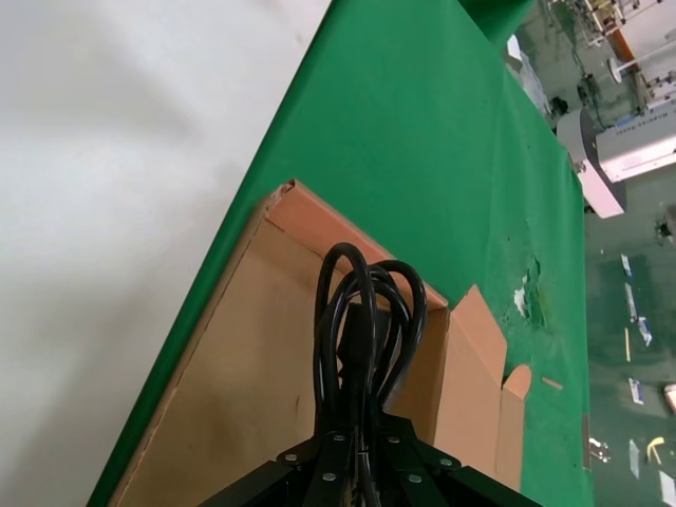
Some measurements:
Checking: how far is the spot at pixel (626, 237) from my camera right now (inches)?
The spot at pixel (626, 237) sits 147.5 inches from the camera.
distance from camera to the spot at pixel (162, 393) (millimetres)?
Seen from the camera, the spot at pixel (162, 393) lies at a depth of 234 millimetres.
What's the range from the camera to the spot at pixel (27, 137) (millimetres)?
From the viewpoint of this photo, the spot at pixel (27, 137) is 220 millimetres away.
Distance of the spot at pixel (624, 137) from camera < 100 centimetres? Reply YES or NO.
NO
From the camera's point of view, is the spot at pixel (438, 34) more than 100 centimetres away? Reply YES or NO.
NO
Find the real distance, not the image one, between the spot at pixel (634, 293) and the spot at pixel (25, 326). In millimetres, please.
The spot at pixel (634, 293) and the spot at pixel (25, 326) are 4241 millimetres apart.
